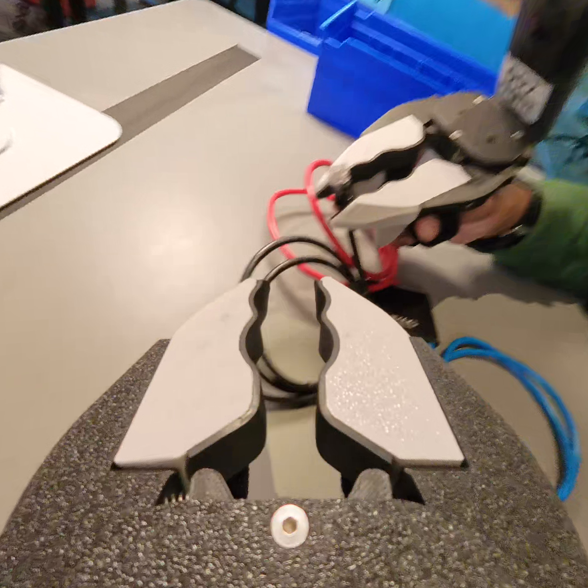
Does point 38,349 appear deeper in the image than point 407,168? Write 1 for yes and 0 for no. 0
Looking at this photo, what's the depth of point 285,405? roughly 22.0 centimeters
Tell me how far into the scene point 48,240 sits, measured from the camera. roughly 24.0 centimeters
